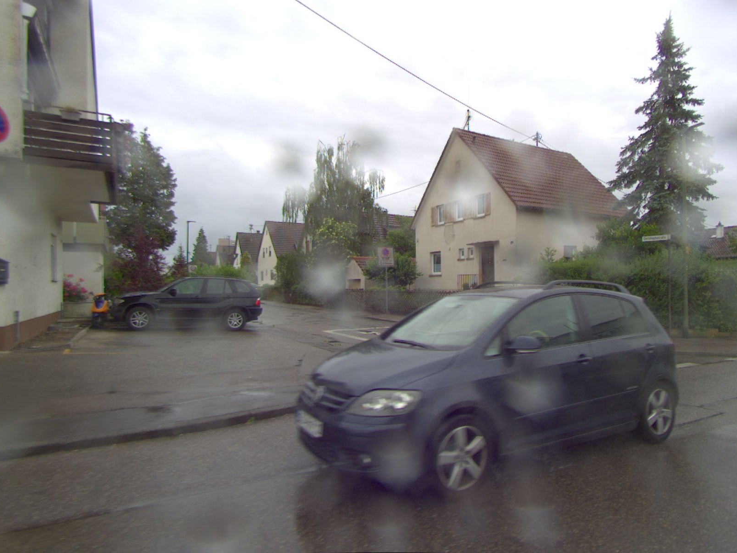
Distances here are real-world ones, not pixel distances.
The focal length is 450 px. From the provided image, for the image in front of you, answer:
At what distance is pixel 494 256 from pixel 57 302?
18331 mm

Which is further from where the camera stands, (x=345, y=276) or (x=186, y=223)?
(x=186, y=223)

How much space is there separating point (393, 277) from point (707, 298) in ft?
52.3

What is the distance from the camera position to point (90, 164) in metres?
9.42

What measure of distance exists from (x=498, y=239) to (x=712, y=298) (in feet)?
32.6

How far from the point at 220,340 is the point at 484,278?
1582 cm

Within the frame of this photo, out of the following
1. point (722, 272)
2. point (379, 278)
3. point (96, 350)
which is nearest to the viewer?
point (96, 350)

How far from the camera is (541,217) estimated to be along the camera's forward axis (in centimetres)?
2251

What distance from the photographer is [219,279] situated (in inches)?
654

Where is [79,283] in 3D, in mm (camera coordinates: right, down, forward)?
(-11407, 278, 18512)

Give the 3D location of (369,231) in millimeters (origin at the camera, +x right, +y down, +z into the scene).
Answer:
(131, -3497, 36373)

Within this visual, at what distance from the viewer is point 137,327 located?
13.9m

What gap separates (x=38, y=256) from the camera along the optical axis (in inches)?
492

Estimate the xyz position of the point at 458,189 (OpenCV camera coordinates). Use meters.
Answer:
(5.06, -4.67, 25.30)

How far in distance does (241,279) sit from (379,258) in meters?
9.46

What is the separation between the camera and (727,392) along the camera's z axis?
6.60 metres

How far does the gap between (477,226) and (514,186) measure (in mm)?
2745

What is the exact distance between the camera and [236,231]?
71.8 metres

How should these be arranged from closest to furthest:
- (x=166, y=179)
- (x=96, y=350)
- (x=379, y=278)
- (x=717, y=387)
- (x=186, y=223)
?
1. (x=717, y=387)
2. (x=96, y=350)
3. (x=379, y=278)
4. (x=166, y=179)
5. (x=186, y=223)

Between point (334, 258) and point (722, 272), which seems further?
point (334, 258)

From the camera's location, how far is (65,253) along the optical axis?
19.0 m

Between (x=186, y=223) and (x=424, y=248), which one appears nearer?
(x=424, y=248)

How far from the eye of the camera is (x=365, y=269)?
2765 cm
